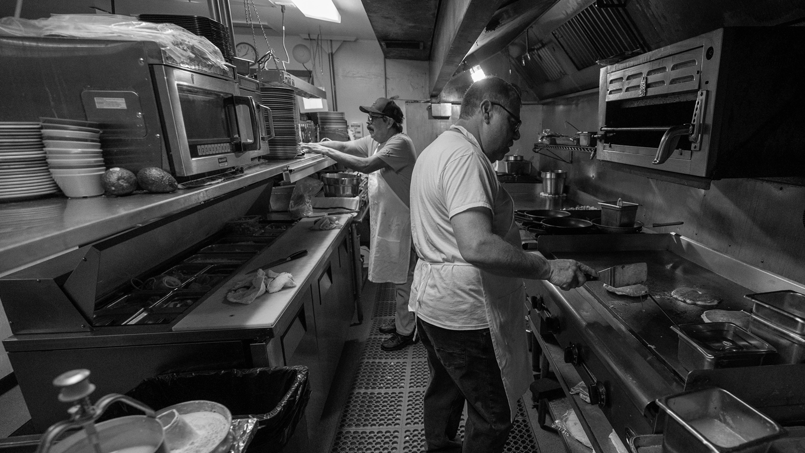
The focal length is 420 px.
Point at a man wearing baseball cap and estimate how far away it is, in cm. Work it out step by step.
Location: (385, 205)
Edge pixels: (370, 105), (404, 345)
Size in the image = sqrt((404 - 370)^2 + (345 - 105)^2) = 242 px
Actual size ≈ 158.8 cm
Distance from the camera = focal length * actual size / size in the image = 420 * 158.8 / 242 = 275.6 cm
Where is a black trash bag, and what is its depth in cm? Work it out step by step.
Location: (237, 397)
Edge pixels: (126, 393), (305, 404)
Size in the image = sqrt((305 - 126)^2 + (404 - 393)^2) = 179 px
Actual size ≈ 58.2 cm
Distance from the camera = focal length * actual size / size in the image = 420 * 58.2 / 179 = 136.6 cm
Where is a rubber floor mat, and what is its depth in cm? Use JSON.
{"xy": [399, 424], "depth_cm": 206.1}
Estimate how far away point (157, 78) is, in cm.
126.8
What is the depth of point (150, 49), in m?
1.26
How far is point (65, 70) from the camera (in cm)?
121.9
